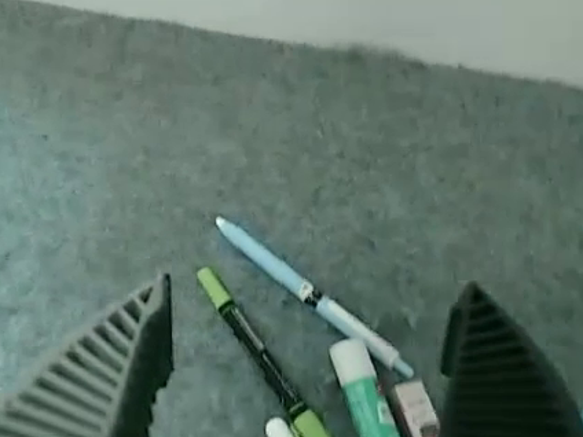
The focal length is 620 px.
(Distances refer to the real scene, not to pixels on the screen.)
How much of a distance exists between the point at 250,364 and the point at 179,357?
0.124 feet

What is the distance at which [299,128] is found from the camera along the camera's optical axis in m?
0.396

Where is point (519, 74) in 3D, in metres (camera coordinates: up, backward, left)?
(0.105, -0.466, -0.165)

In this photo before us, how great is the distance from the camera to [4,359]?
0.322 metres

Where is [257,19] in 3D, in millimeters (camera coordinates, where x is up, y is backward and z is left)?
(150, -464, 25)

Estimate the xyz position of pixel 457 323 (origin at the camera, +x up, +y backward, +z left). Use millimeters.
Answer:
(-19, -114, -29)

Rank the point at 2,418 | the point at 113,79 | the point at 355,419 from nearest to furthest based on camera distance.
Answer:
1. the point at 2,418
2. the point at 355,419
3. the point at 113,79

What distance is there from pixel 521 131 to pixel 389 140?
0.084 metres

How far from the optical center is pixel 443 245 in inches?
14.43

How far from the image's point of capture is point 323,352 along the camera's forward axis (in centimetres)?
33.5

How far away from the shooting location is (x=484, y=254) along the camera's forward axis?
366mm

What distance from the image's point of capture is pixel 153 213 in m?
0.363

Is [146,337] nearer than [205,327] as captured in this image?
Yes

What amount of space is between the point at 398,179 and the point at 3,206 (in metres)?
0.239

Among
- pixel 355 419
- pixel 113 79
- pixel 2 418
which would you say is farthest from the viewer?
pixel 113 79

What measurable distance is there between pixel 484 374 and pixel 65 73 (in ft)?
1.231

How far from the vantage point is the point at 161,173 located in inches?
14.78

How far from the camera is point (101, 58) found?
1.349 ft

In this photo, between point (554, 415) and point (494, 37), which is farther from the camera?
point (494, 37)

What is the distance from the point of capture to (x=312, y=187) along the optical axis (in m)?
0.377

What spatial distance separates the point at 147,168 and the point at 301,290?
123 mm

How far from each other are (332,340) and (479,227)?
4.41 inches

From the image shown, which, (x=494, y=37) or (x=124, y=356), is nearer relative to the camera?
(x=124, y=356)
